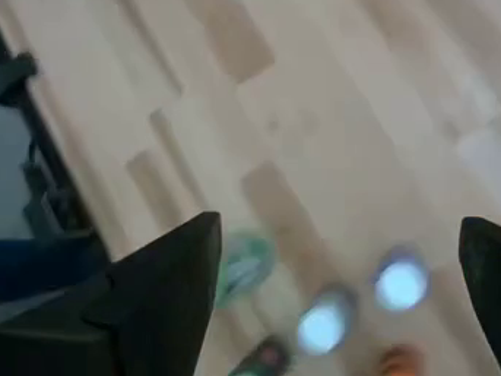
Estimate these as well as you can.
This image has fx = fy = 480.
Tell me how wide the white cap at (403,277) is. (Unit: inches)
Maybe 1.2in.

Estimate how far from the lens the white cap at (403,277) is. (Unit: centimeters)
Its depth is about 29.8cm.

